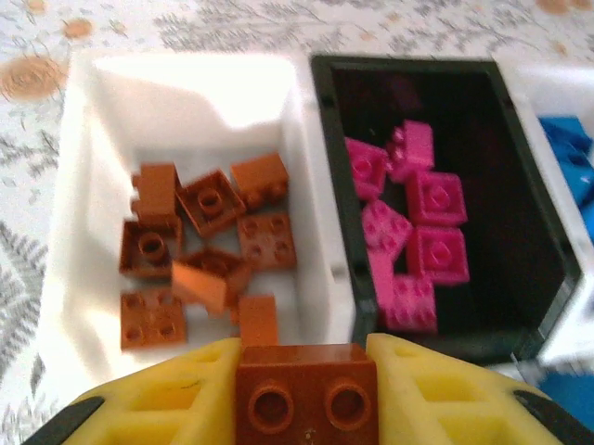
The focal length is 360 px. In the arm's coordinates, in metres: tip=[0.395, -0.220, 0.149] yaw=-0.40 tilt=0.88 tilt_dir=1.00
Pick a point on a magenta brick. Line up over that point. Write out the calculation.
Magenta brick: pixel (436, 249)
Spot straight below the gripper: (307, 355)
Gap right in the image ≈ 0.106 m
Gap up in the image ≈ 0.070 m
Image right, in the arm's axes = (cos(yaw), sin(yaw)) = (cos(-0.40), sin(-0.40)) = (0.921, -0.389)
Image up, in the arm's axes = (-sin(yaw), cos(yaw)) = (0.389, 0.921)
Move = gap right * image right + gap up * image up = 0.106 * (0.921, -0.389) + 0.070 * (0.389, 0.921) = (0.125, 0.023) m
Goal = tip + move = (0.395, -0.220) + (0.125, 0.023) = (0.520, -0.197) m
Length of the move = sqrt(0.125^2 + 0.023^2) = 0.127 m
Lined up to begin with (within 0.02 m)? 0.127 >= 0.02, so no
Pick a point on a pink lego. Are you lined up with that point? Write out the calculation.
Pink lego: pixel (433, 194)
Spot straight below the gripper: (307, 355)
Gap right in the image ≈ 0.111 m
Gap up in the image ≈ 0.110 m
Image right, in the arm's axes = (cos(yaw), sin(yaw)) = (cos(-0.40), sin(-0.40)) = (0.921, -0.389)
Image up, in the arm's axes = (-sin(yaw), cos(yaw)) = (0.389, 0.921)
Move = gap right * image right + gap up * image up = 0.111 * (0.921, -0.389) + 0.110 * (0.389, 0.921) = (0.145, 0.058) m
Goal = tip + move = (0.395, -0.220) + (0.145, 0.058) = (0.540, -0.162) m
Length of the move = sqrt(0.145^2 + 0.058^2) = 0.156 m
Lined up (within 0.02 m)? 0.156 >= 0.02, so no
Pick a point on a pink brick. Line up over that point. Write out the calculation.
Pink brick: pixel (409, 147)
Spot straight below the gripper: (307, 355)
Gap right in the image ≈ 0.091 m
Gap up in the image ≈ 0.136 m
Image right, in the arm's axes = (cos(yaw), sin(yaw)) = (cos(-0.40), sin(-0.40)) = (0.921, -0.389)
Image up, in the arm's axes = (-sin(yaw), cos(yaw)) = (0.389, 0.921)
Move = gap right * image right + gap up * image up = 0.091 * (0.921, -0.389) + 0.136 * (0.389, 0.921) = (0.137, 0.090) m
Goal = tip + move = (0.395, -0.220) + (0.137, 0.090) = (0.532, -0.130) m
Length of the move = sqrt(0.137^2 + 0.090^2) = 0.164 m
Lined up to begin with (within 0.02 m)? 0.164 >= 0.02, so no
